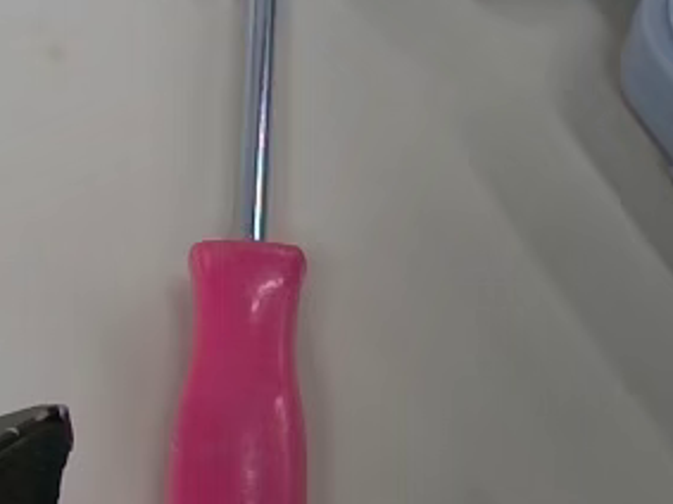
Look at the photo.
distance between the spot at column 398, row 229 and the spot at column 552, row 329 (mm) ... 30
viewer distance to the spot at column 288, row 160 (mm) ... 157
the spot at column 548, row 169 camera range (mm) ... 158
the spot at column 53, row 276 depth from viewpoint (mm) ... 149
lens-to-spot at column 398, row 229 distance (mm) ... 154
